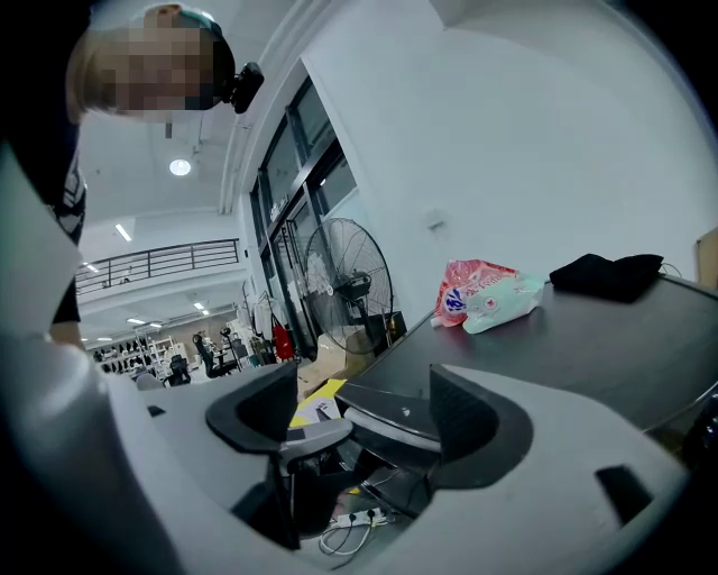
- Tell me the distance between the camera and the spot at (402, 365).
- Roughly 0.286 meters from the viewpoint.
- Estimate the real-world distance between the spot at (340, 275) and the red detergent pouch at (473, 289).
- Around 0.757 meters.
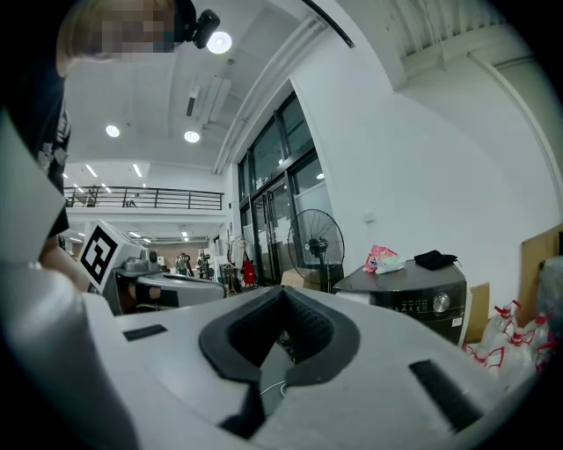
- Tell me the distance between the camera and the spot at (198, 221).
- Roughly 4.653 meters from the viewpoint.
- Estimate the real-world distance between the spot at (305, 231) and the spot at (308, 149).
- Around 1.384 meters.
